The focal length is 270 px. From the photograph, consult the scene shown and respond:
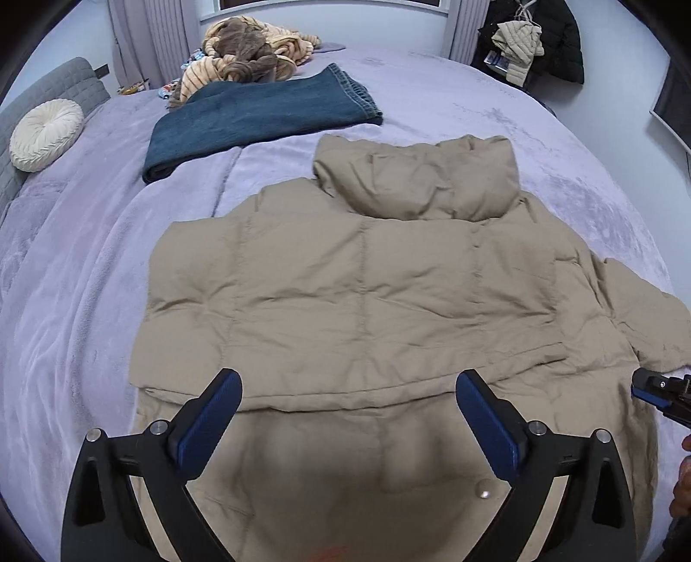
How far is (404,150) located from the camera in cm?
26.0

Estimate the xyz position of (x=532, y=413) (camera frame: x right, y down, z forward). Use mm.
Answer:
(141, 90, 153)

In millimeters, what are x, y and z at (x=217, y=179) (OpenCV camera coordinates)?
(-176, -157, 307)

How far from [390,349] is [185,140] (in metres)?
0.454

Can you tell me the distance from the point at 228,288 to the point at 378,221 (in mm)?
138

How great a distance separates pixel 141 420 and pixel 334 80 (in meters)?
0.612

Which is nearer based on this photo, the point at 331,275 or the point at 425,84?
the point at 331,275

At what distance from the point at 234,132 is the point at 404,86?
476 mm

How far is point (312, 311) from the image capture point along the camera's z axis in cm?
19.0

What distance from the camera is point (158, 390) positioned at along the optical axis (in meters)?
0.156

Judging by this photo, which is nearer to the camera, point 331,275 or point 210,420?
point 210,420

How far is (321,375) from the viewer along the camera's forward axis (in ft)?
0.550

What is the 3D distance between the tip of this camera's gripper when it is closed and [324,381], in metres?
0.044

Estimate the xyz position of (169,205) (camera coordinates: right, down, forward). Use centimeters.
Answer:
(-23.2, -11.7, 27.9)

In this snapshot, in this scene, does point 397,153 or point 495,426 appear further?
point 397,153

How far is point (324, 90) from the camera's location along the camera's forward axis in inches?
16.03

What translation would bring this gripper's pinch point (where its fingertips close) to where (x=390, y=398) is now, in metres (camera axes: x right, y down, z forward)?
(0.029, 0.034, 0.036)

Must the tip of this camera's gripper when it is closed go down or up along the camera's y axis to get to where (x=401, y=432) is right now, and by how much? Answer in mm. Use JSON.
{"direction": "down", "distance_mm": 53}

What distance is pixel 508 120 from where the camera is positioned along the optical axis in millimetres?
497

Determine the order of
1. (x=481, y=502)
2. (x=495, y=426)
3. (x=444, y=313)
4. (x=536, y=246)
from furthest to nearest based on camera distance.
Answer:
(x=536, y=246), (x=444, y=313), (x=481, y=502), (x=495, y=426)

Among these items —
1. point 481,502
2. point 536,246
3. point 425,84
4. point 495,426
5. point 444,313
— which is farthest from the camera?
point 425,84

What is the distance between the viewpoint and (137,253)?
0.241 m

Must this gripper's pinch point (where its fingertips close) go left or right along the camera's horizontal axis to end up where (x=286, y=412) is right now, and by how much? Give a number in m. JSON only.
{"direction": "left", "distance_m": 0.039}

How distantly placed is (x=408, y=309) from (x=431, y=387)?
60mm

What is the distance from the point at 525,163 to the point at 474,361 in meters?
0.415

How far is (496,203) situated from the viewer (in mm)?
232

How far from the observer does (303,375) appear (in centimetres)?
16.6
